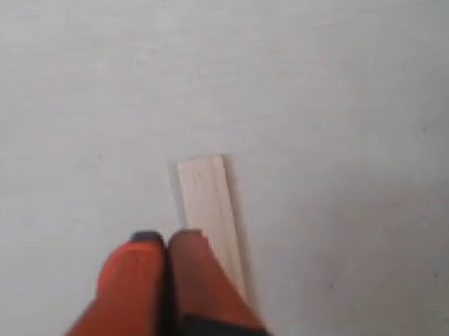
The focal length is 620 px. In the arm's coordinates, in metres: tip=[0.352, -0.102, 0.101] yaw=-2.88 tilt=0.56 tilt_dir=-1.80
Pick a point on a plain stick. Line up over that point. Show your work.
Plain stick: at (211, 215)
Spot straight below the gripper: (74, 235)
Error right in the image ≈ 0.054 m
Error up in the image ≈ 0.007 m
Image right, in the arm's axes = (cos(yaw), sin(yaw)) = (cos(-2.88), sin(-2.88)) = (-0.966, -0.259)
Image up, in the arm's axes = (-sin(yaw), cos(yaw)) = (0.259, -0.966)
Move = error right × image right + error up × image up = 0.054 × (-0.966, -0.259) + 0.007 × (0.259, -0.966) = (-0.050, -0.021) m
Goal = tip + move = (0.352, -0.102) + (-0.050, -0.021) = (0.302, -0.123) m
Length of the move = √((-0.050)² + (-0.021)²) = 0.054 m
Lined up already (within 0.02 m)? 0.054 ≥ 0.02, so no
